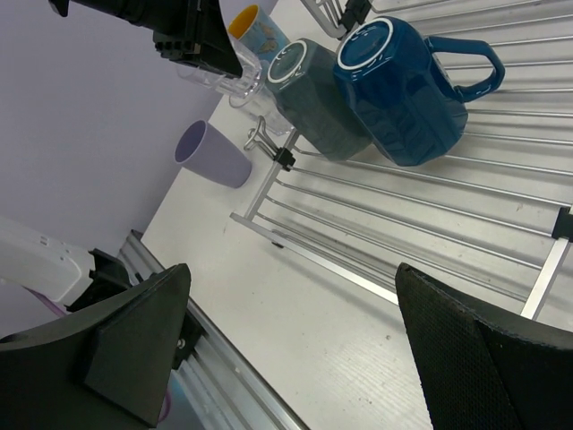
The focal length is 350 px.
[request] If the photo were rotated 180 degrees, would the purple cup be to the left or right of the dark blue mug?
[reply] right
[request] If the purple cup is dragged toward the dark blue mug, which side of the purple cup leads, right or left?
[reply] right
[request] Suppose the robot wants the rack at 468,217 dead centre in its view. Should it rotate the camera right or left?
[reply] right
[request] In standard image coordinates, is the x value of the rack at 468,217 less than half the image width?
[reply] no
